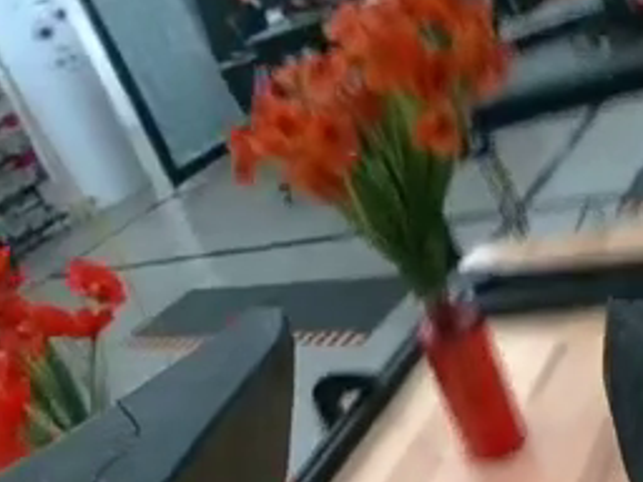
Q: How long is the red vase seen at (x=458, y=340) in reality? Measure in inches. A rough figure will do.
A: About 5 in
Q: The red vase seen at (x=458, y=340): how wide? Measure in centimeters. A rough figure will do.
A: About 5 cm
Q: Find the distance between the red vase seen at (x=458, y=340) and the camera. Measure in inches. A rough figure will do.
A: About 24 in
